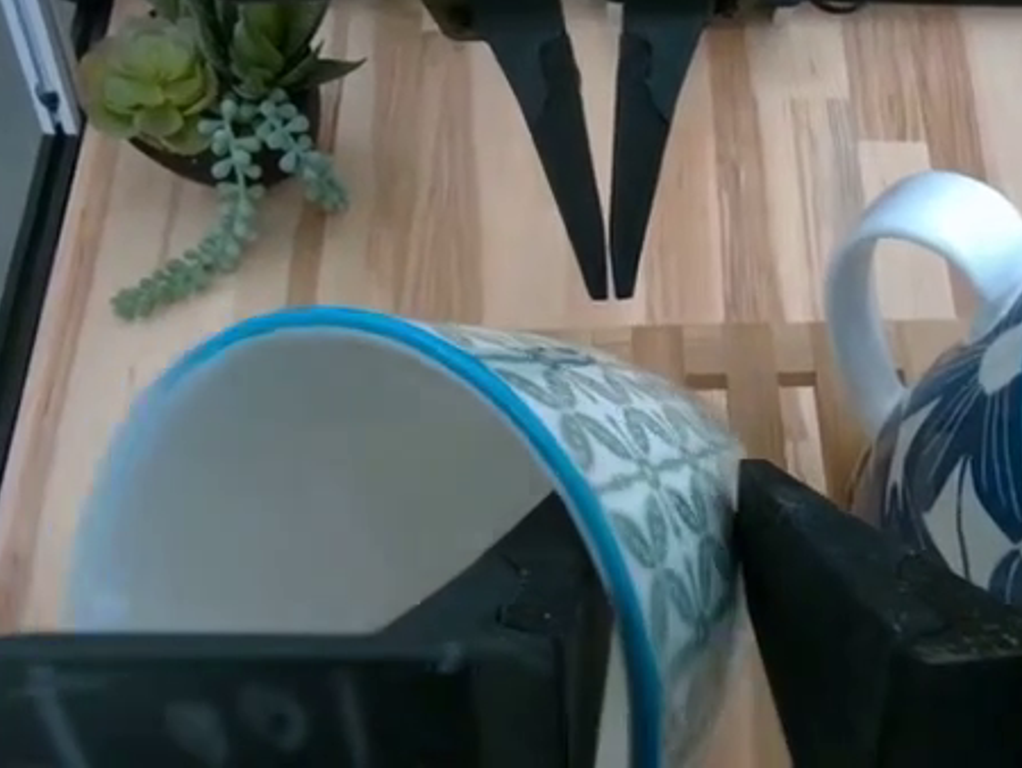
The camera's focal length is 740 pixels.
How wide must the gripper open to fit around the succulent at (x=144, y=73)? Tell me briefly. Answer: Close to 62 millimeters.
